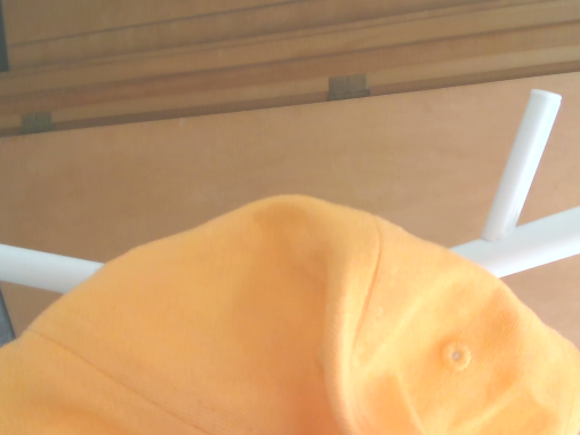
> Hey, which is nearer the camera, the surface at (79, 236) or the surface at (529, 31)?
surface at (529, 31)
> i need the depth for the surface at (248, 39)
Report lengths in feet. A rough figure will do. Number only.
6
> what depth is the surface at (343, 131) at
Report lengths in feet. A rough figure will do. Number only.
5
> What depth would a depth sensor at the camera report for the surface at (107, 191) in feet? A rough figure will do. Number only.
6
> distance from the surface at (529, 31) to the surface at (79, 236) in feet? A rough figure will do. Number only.
4
